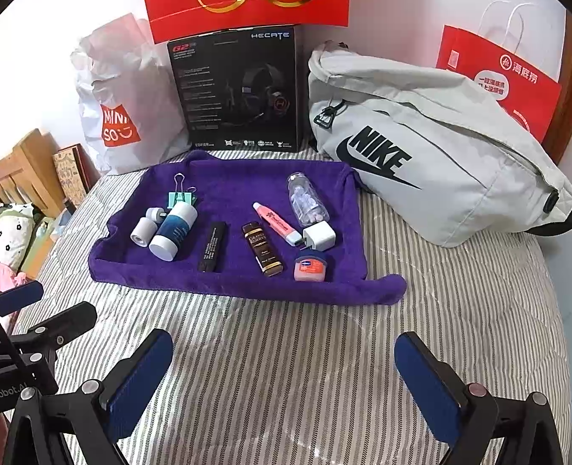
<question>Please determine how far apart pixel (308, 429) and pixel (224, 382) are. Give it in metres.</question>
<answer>0.091 metres.</answer>
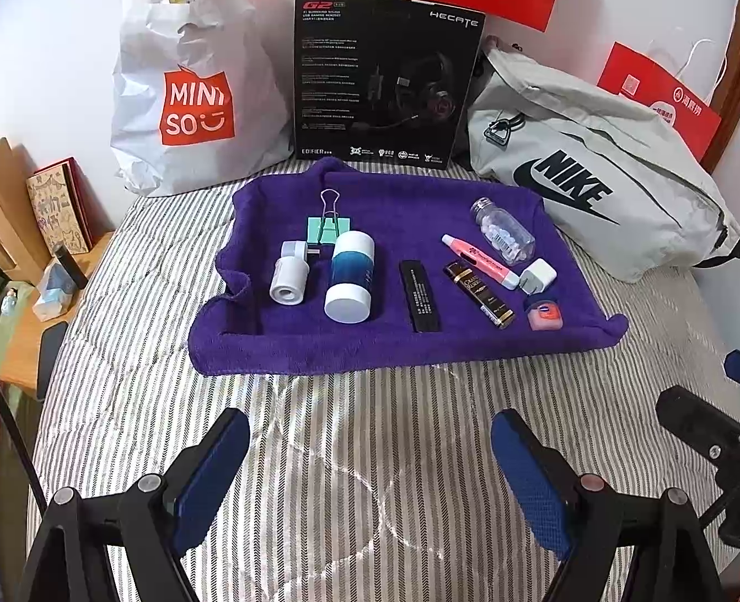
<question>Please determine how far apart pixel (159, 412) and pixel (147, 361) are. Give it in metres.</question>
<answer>0.051 metres.</answer>
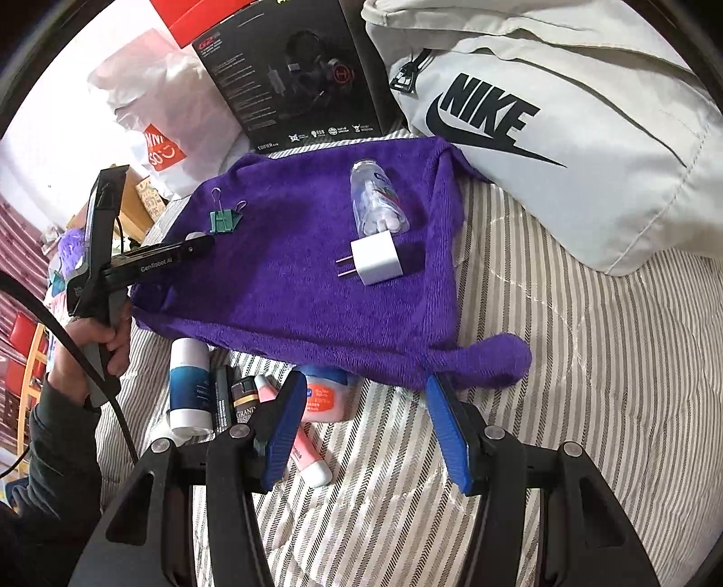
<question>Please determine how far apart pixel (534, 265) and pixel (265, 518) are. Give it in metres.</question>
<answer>0.260 metres.</answer>
